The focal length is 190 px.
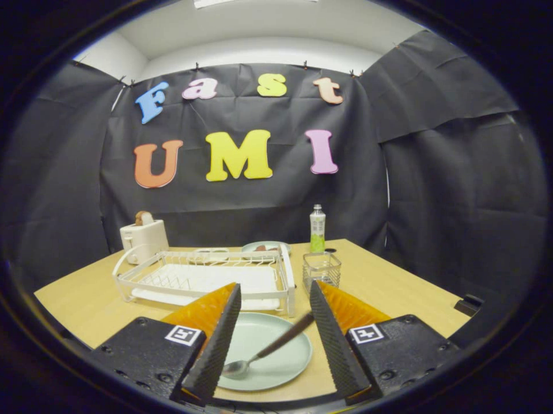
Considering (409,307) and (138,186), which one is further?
(138,186)

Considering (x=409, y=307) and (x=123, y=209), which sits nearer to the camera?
(x=409, y=307)

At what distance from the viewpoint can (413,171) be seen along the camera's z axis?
0.76 meters

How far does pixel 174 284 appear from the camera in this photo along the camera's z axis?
39.8 cm

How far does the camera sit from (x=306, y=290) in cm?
40.4

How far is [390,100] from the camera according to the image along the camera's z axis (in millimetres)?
777

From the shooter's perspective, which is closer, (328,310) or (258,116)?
(328,310)

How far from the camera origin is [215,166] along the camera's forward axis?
88.3 centimetres

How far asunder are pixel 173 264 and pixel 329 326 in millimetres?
601

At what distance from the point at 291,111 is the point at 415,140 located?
71.5cm

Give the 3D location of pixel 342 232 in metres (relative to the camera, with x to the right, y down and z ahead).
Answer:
(0.370, 0.163, 0.989)

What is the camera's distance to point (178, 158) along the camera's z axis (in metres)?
0.84

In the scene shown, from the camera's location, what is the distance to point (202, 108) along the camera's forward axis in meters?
0.84

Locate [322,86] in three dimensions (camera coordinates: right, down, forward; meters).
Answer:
(0.300, -0.915, 0.938)

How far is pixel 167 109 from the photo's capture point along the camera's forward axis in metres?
0.80

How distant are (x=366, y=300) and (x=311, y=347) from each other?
0.627 ft

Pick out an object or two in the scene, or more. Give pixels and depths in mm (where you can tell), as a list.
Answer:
- plate [271,368]
- basket [321,269]
- table [397,287]: 337 mm
- dish rack [201,276]: 467 mm

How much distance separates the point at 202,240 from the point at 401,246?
1.10m
